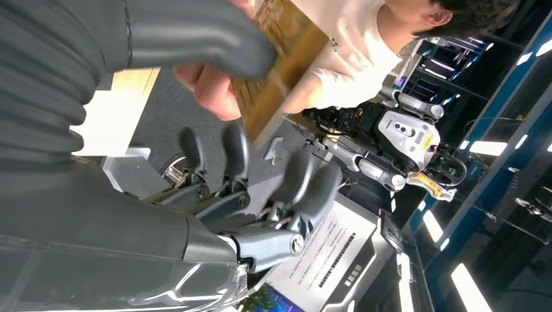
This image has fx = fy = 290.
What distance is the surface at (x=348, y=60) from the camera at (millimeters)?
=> Depth: 811mm.
